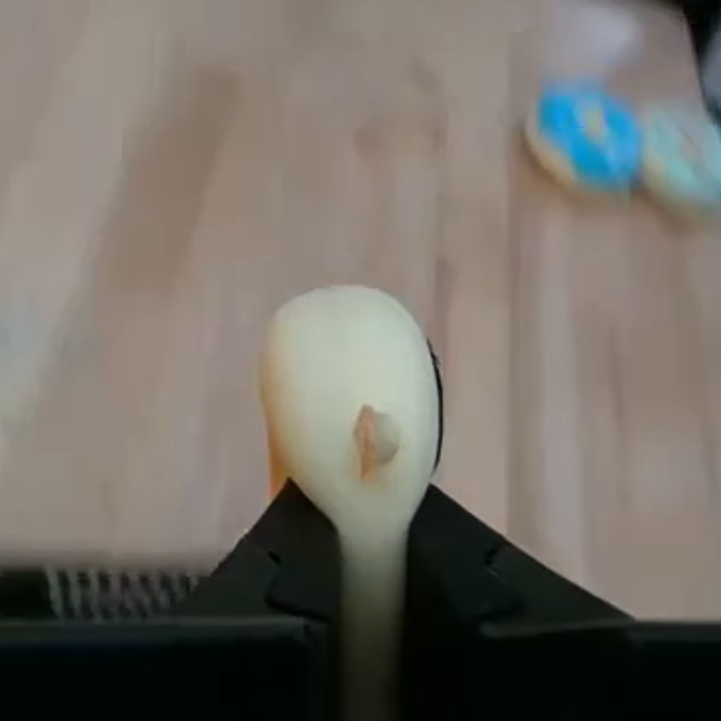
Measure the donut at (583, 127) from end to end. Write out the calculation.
Actual span ≈ 8.0 cm
Opposite edges: (526, 127), (641, 146)
Apparent span = √((641 − 526)² + (146 − 127)²) = 117 px
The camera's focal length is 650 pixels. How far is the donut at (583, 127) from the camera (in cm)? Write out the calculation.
Distance = focal length × actual span / apparent span = 650 × 8.0 / 117 = 44.4 cm
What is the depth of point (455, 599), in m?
0.06
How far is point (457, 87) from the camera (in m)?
0.46
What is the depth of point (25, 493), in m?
0.27
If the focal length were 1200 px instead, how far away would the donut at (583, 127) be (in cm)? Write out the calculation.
Distance = focal length × actual span / apparent span = 1200 × 8.0 / 117 = 82.1 cm
